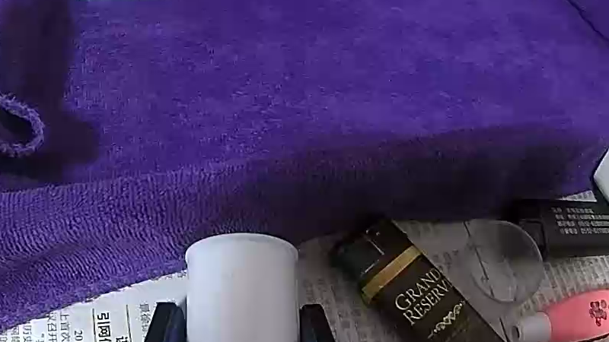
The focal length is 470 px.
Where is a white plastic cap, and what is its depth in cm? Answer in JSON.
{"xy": [242, 307], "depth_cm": 10.4}
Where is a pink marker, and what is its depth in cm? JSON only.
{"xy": [588, 311], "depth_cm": 11.7}
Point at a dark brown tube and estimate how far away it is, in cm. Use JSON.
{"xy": [444, 326], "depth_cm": 11.8}
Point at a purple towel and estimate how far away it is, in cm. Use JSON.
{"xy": [322, 68], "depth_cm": 17.7}
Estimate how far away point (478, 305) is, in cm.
13.1
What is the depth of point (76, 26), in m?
0.19
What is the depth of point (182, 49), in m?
0.18
